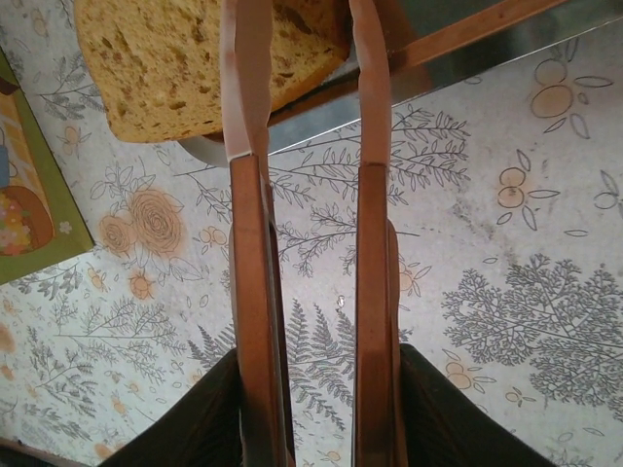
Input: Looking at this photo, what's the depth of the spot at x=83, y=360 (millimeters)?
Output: 329 millimeters
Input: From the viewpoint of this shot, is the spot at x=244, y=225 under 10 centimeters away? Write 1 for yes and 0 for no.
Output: 1
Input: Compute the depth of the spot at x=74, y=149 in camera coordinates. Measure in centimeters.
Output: 24.0 centimeters
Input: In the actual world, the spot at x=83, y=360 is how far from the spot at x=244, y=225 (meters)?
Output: 0.327 meters
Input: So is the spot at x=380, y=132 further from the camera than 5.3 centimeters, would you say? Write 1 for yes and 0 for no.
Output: 1
